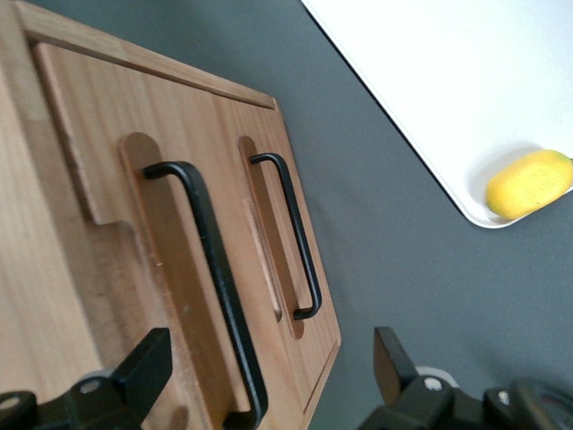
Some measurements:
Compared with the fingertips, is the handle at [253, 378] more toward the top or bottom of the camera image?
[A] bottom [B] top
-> A
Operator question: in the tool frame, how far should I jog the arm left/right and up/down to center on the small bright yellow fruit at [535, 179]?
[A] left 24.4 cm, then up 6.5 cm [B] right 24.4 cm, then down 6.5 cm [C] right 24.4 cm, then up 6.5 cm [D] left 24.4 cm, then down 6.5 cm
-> C
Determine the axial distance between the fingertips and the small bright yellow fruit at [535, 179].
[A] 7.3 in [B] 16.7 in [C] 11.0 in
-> A
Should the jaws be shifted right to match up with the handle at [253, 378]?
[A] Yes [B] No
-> B
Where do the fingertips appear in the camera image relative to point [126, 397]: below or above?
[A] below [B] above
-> B
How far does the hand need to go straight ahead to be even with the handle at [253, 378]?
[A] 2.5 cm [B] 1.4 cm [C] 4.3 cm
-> C
